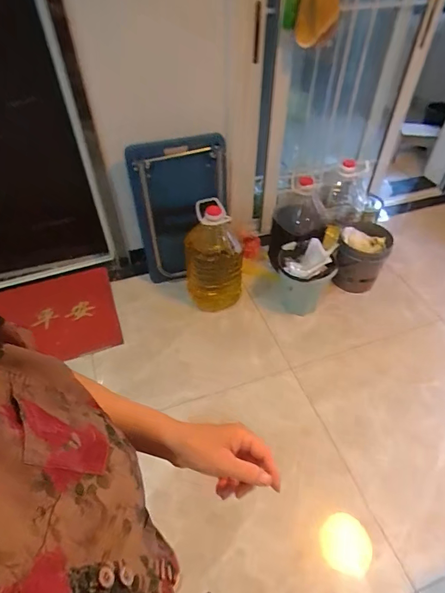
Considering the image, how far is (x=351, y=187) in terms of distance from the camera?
197.7cm

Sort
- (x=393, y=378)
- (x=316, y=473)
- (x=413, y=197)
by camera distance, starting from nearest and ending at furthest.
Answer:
(x=316, y=473)
(x=393, y=378)
(x=413, y=197)

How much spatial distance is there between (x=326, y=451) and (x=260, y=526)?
1.149ft

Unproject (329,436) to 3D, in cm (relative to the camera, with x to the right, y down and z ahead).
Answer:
(40.1, 52.2, 138.1)

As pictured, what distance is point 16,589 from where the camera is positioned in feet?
0.662

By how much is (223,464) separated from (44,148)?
6.171ft

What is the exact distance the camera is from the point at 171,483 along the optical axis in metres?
1.115

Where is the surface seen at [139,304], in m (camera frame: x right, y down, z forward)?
(-0.425, 0.040, 1.899)

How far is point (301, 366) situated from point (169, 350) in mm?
603

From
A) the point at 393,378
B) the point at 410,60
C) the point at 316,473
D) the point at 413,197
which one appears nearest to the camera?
the point at 316,473

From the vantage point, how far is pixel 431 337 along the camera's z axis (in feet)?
5.355

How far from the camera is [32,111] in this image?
1.720m

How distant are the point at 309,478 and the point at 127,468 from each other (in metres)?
1.171

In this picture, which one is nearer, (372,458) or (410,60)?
(372,458)

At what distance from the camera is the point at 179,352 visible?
169.9 cm

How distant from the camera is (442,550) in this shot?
112.1 centimetres

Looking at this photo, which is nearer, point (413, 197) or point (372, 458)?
point (372, 458)

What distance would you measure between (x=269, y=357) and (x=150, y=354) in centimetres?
54.9

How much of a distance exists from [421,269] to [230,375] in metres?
1.056

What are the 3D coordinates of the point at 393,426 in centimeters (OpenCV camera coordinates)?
(66.0, 50.2, 143.3)

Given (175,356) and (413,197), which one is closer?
(175,356)

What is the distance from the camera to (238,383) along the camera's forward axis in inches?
60.91

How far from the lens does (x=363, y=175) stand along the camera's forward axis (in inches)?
74.13
